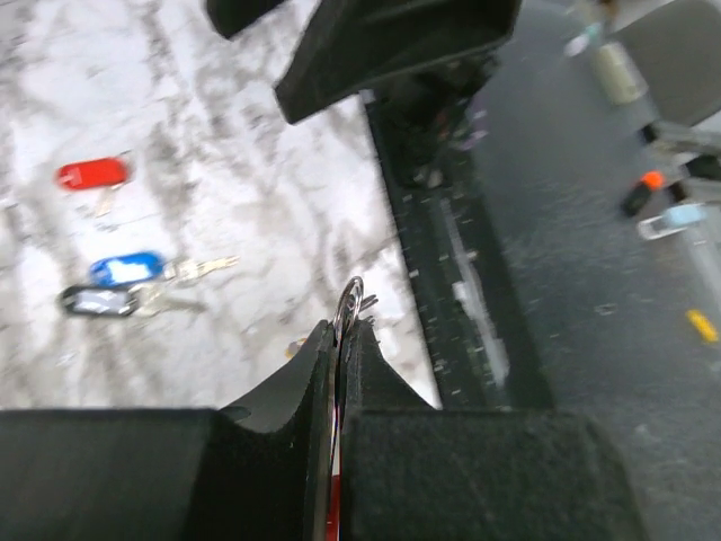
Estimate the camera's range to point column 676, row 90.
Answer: About 118.8 cm.
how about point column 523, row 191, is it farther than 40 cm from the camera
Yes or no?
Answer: Yes
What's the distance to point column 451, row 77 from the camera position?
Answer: 40.0 cm or so.
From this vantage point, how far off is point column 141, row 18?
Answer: The camera is 41.3 cm from point column 141, row 18.
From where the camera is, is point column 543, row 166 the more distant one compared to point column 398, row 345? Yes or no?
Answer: Yes
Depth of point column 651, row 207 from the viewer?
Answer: It's about 65.0 cm away.
